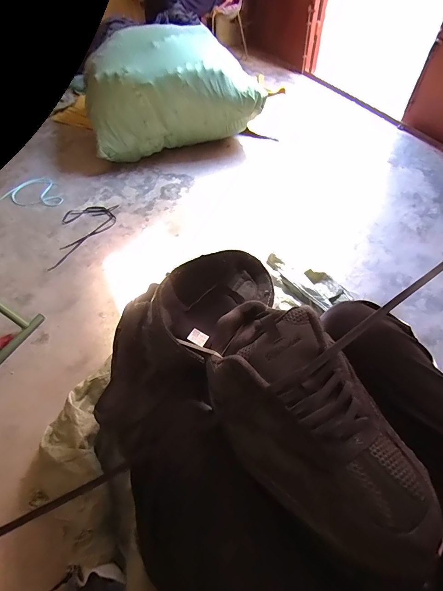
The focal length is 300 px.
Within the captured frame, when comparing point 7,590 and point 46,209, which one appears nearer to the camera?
point 7,590

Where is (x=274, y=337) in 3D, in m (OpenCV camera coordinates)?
(0.047, 0.037, 0.270)

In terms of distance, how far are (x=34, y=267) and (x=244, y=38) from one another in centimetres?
212.8

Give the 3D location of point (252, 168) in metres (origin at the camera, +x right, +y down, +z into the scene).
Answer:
(0.149, -0.599, 1.438)

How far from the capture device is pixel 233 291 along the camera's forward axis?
0.509 meters

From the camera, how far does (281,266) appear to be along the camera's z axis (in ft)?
3.046

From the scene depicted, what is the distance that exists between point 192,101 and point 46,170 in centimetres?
75.8

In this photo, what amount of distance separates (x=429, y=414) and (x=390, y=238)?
917 mm

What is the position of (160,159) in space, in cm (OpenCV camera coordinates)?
(-28.4, -63.4, 142.4)

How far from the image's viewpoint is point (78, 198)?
1295 millimetres

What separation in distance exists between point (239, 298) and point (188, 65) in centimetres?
116.0

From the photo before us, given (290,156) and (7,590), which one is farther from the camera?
(290,156)

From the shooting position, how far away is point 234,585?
0.292m

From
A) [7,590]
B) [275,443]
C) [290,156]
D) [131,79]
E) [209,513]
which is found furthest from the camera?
[290,156]

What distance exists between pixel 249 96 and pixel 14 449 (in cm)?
146.5

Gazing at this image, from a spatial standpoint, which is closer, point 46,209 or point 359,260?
point 359,260

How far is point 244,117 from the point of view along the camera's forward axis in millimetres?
1371

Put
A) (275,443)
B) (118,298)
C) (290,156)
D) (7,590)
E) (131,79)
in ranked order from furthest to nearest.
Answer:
(290,156) > (131,79) > (118,298) > (7,590) > (275,443)

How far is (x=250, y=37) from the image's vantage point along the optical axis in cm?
209.2

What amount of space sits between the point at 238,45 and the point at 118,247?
2.054 metres

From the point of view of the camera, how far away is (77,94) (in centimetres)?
194.9

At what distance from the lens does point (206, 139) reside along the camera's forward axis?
1446 millimetres

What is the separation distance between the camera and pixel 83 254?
3.570ft
